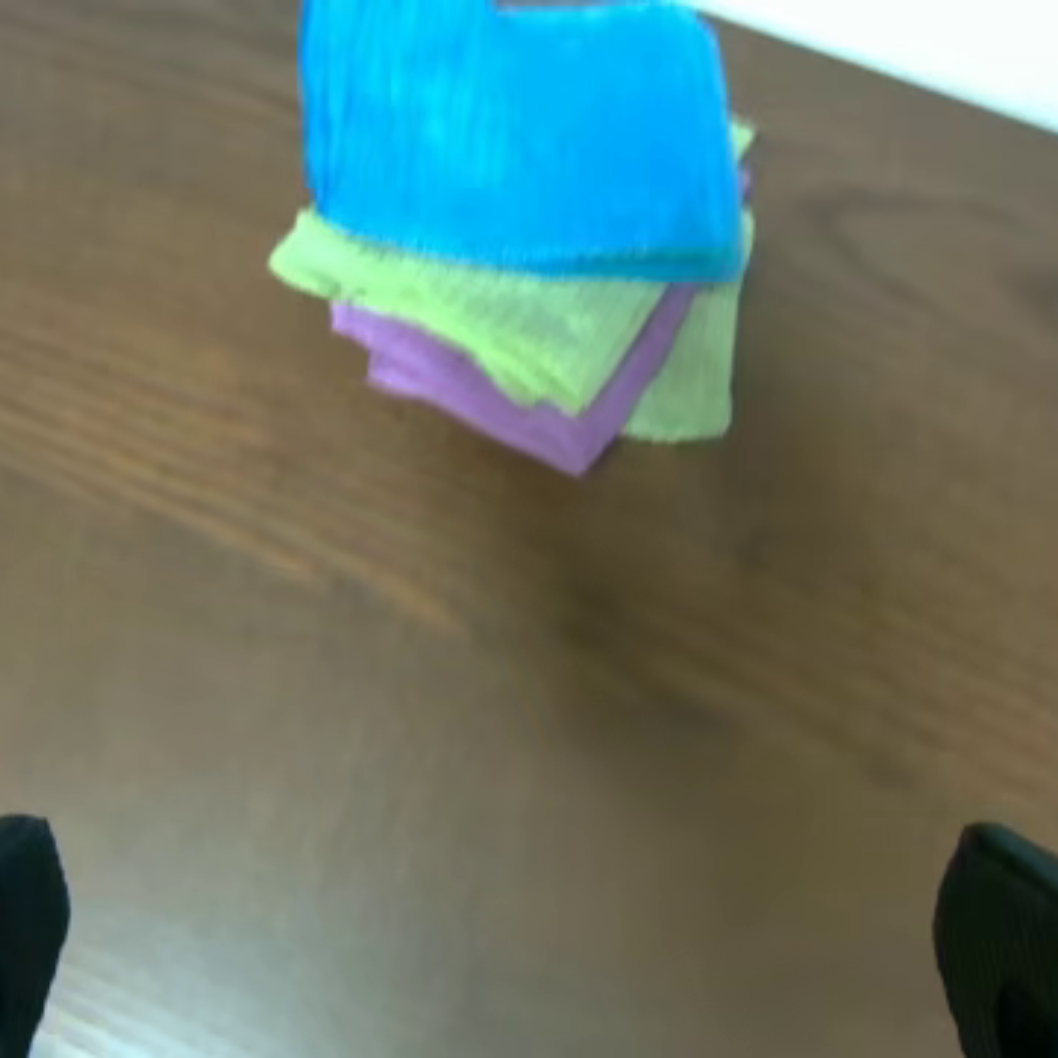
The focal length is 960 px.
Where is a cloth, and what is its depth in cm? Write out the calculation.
Position in the image: (515, 127)
Endpoints: (308, 136), (728, 143)
Apparent span = sqrt((728 - 308)^2 + (143 - 136)^2) = 420 px
Actual span: about 15.2 cm
Depth = focal length * actual span / apparent span = 960 * 15.2 / 420 = 34.7 cm
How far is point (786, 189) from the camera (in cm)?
46.2
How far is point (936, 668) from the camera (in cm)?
38.7
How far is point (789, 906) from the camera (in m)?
0.352
